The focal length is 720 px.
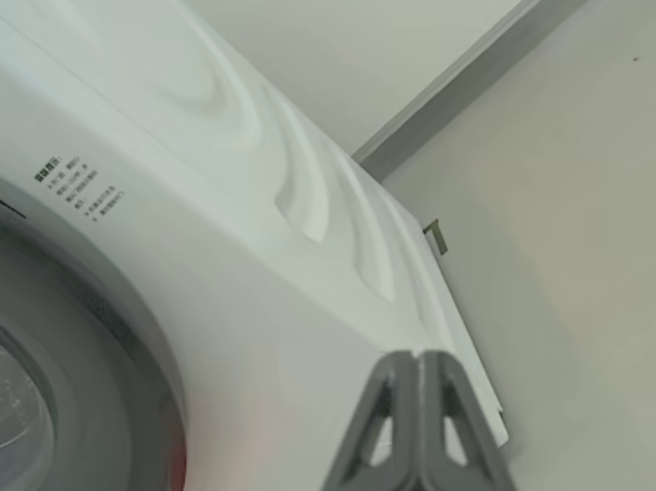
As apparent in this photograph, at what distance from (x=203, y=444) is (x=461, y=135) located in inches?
27.99

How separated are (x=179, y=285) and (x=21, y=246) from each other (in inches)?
4.05

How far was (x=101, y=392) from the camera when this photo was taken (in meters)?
0.51

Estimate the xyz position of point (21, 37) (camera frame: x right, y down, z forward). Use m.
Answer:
(-0.180, -0.120, 0.465)

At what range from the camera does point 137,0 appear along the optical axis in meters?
0.67

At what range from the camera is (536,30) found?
1153 millimetres

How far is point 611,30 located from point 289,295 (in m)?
0.70

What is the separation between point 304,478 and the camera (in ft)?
2.00

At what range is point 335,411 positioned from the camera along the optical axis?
0.57 metres

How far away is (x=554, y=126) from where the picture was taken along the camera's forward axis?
95.9cm

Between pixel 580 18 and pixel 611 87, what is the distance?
20.7cm

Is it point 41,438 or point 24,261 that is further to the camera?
point 41,438

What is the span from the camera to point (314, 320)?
541mm

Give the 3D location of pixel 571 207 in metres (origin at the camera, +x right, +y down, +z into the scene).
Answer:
(0.281, -0.044, 0.831)

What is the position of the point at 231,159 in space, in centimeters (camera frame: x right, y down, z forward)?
(-7.5, -6.5, 58.7)

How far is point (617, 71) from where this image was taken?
0.93 meters

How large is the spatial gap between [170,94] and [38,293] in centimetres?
19.4

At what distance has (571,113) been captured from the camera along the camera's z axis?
94.5 cm

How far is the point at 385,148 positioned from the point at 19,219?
2.889ft
